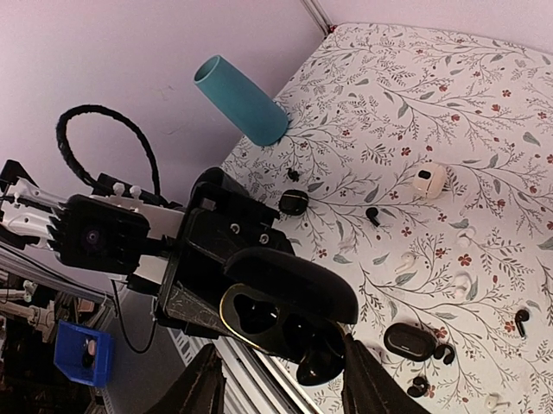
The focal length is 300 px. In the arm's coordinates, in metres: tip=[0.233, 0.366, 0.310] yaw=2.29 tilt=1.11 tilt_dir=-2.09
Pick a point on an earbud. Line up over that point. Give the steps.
Earbud: pixel (408, 258)
Going straight down, the gripper lands at: (294, 356)
Gap right in the picture ~ 0.009 m
Gap up in the picture ~ 0.127 m
Picture right, in the arm's axes = (cos(yaw), sin(yaw)) = (cos(2.29), sin(2.29)) = (-0.659, 0.752)
Picture up, in the arm's axes = (-sin(yaw), cos(yaw)) = (-0.752, -0.659)
Move = gap right * picture right + gap up * picture up = 0.009 * (-0.659, 0.752) + 0.127 * (-0.752, -0.659) = (-0.101, -0.077) m
New position = tip + move = (0.233, 0.366) + (-0.101, -0.077) = (0.132, 0.289) m
Distance to move = sqrt((-0.101)**2 + (-0.077)**2) = 0.127 m
Lined up before the move (within 0.02 m)? 0.127 >= 0.02, so no
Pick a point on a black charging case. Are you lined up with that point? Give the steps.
Black charging case: pixel (408, 341)
Going straight down, the gripper lands at: (294, 356)
Gap right in the picture ~ -0.006 m (measured parallel to the ground, though from here the point appears right of the landing spot)
Gap up in the picture ~ 0.019 m
Picture right, in the arm's axes = (cos(yaw), sin(yaw)) = (cos(2.29), sin(2.29)) = (-0.659, 0.752)
Picture up, in the arm's axes = (-sin(yaw), cos(yaw)) = (-0.752, -0.659)
Move = gap right * picture right + gap up * picture up = -0.006 * (-0.659, 0.752) + 0.019 * (-0.752, -0.659) = (-0.010, -0.017) m
New position = tip + move = (0.233, 0.366) + (-0.010, -0.017) = (0.223, 0.349) m
Distance to move = sqrt((-0.010)**2 + (-0.017)**2) = 0.01972 m
Lined up (within 0.02 m)? 0.01972 < 0.02, so yes
